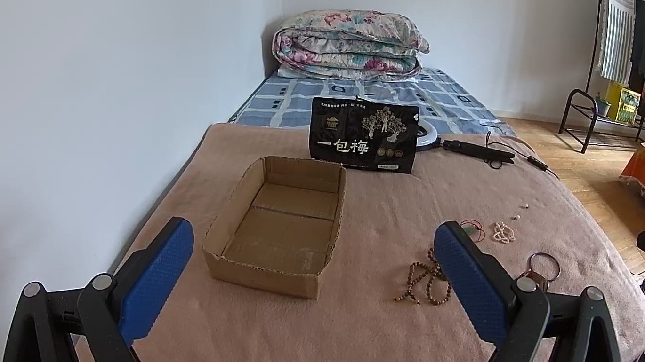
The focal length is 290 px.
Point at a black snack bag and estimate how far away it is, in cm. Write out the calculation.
Pixel: (358, 133)
Edges: (310, 128), (417, 139)
Apparent size = sqrt((417 - 310)^2 + (139 - 128)^2) = 108 px
True size ≈ 23.1 cm
Distance = focal length * true size / apparent size = 290 * 23.1 / 108 = 62.0 cm
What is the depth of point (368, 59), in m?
1.308
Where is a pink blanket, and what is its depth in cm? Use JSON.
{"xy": [358, 358], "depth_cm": 26.4}
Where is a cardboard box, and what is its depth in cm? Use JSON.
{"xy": [272, 237], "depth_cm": 43.9}
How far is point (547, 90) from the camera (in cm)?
169.2
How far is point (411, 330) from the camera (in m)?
0.292
